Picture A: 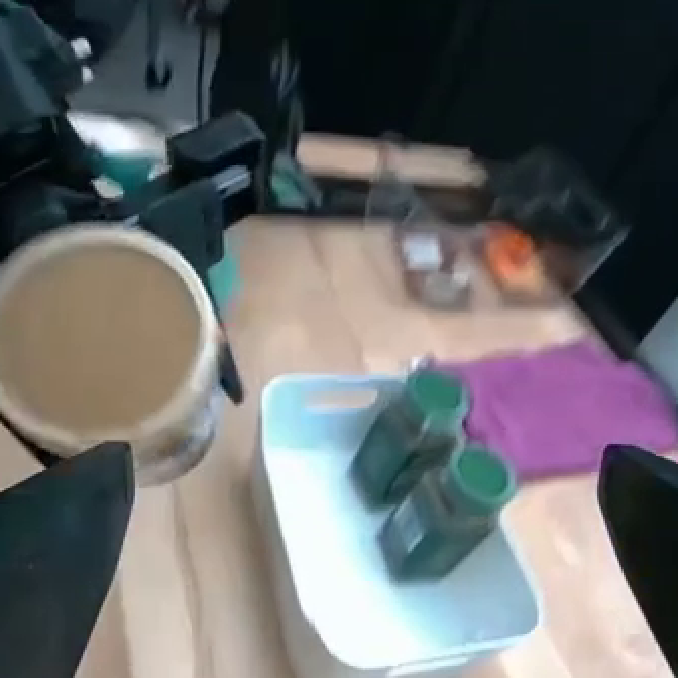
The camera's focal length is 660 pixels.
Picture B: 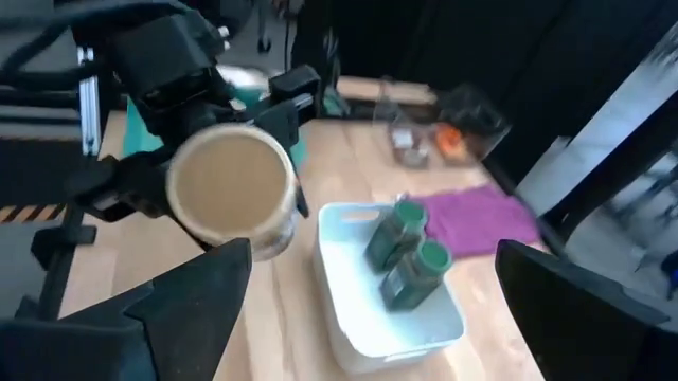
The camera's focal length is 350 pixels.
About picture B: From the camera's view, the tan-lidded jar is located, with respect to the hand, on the left.
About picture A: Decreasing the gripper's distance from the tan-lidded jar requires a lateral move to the left.
